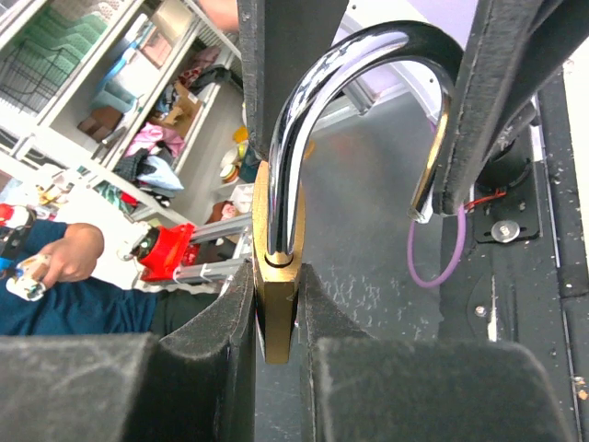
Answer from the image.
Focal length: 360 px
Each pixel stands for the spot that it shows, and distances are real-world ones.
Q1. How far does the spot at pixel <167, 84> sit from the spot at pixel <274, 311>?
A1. 2.28 metres

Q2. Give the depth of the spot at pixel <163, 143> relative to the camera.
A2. 1.93 metres

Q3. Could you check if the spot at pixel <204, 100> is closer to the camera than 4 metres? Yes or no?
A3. Yes

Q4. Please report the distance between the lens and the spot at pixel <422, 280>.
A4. 0.47 metres

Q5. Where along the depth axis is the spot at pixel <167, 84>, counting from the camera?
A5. 2.08 metres

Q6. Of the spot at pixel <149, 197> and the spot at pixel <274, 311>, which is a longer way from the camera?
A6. The spot at pixel <149, 197>

